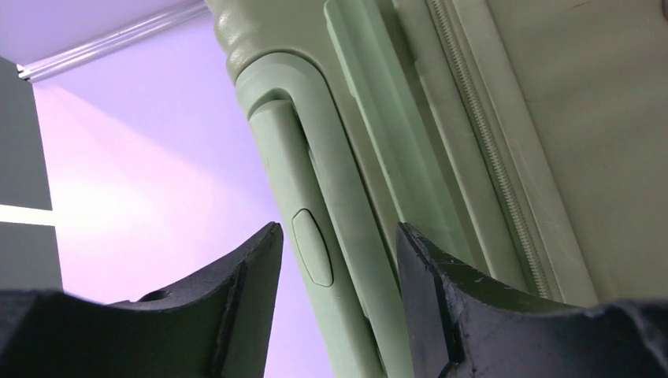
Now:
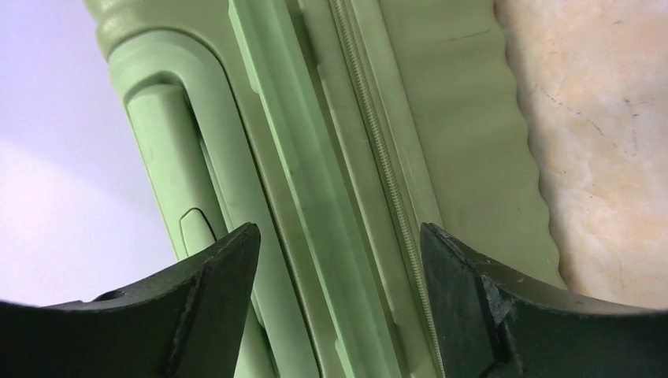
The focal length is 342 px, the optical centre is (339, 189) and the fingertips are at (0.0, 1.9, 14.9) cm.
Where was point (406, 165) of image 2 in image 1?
[520, 158]
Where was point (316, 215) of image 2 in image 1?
[416, 213]
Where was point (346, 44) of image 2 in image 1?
[444, 35]
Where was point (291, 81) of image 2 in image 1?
[387, 82]
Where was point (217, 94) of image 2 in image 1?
[319, 102]
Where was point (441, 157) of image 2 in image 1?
[567, 146]
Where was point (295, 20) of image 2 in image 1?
[388, 20]
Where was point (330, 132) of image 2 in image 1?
[428, 128]
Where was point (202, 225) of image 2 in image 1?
[309, 224]
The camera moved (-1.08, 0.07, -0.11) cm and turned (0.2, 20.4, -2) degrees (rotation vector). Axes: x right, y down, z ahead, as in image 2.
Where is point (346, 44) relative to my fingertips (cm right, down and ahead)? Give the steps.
Same point in image 1: (444, 35)
Lens distortion: small
Without the rotation = (444, 35) rotated by (-0.2, -20.4, 2) degrees = (324, 45)
Parallax in x = 324 − 346 = -22 px
Pixels from centre = 324 − 339 = -15 px
Depth = (focal length × move right − pixels from centre × move ahead) ÷ parallax = (342 × (-1.08) − (-15) × (-0.11)) ÷ (-22) = (-369.36 − 1.65) ÷ (-22) = -371.01 ÷ (-22) = 16.9 cm
Right of the camera = (x − centre x) × depth ÷ focal length = (346 − 339) × 16.9 ÷ 342 = 0.3 cm
Down from the camera = (y − centre y) × depth ÷ focal length = (44 − 189) × 16.9 ÷ 342 = -7.2 cm
From the fingertips = (right, down, depth) − fingertips = (0.3, -7.2, 16.9) − (0.0, 1.9, 14.9) = (0.3, -9.1, 2.0) cm
Between the fingers? no
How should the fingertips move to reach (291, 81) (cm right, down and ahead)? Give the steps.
Same point in image 1: (387, 82)
Lens distortion: small
Without the rotation = (387, 82) rotated by (-0.2, -20.4, 2) degrees = (268, 82)
Parallax in x = 268 − 291 = -23 px
Pixels from centre = 268 − 339 = -71 px
Depth = (focal length × move right − pixels from centre × move ahead) ÷ parallax = (342 × (-1.08) − (-71) × (-0.11)) ÷ (-23) = (-369.36 − 7.81) ÷ (-23) = -377.17 ÷ (-23) = 16.4 cm
Right of the camera = (x − centre x) × depth ÷ focal length = (291 − 339) × 16.4 ÷ 342 = -2.3 cm
Down from the camera = (y − centre y) × depth ÷ focal length = (81 − 189) × 16.4 ÷ 342 = -5.2 cm
From the fingertips = (right, down, depth) − fingertips = (-2.3, -5.2, 16.4) − (0.0, 1.9, 14.9) = (-2.3, -7.1, 1.5) cm
Between the fingers? no
